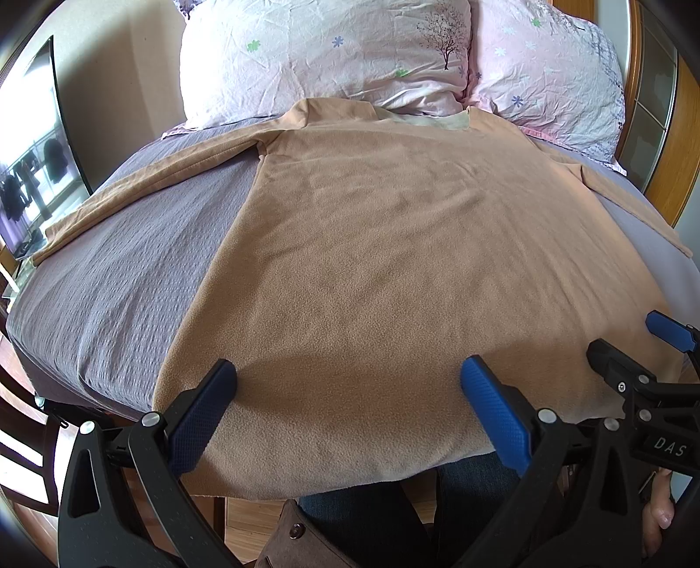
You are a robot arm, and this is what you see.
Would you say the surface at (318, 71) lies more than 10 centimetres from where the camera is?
yes
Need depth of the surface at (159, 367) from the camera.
12.3 centimetres
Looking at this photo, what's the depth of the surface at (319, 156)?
28.3 centimetres
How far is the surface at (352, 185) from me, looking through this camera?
23.5 centimetres
